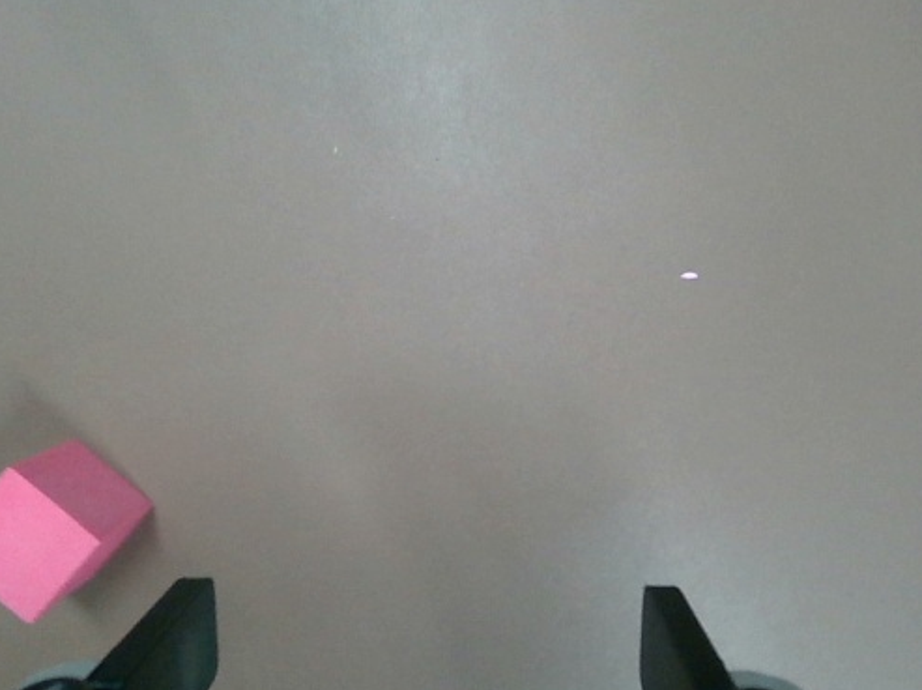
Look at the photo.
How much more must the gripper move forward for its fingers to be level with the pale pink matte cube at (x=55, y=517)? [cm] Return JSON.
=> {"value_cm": 19.2}
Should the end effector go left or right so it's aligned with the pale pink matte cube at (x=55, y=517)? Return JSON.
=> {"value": "left"}
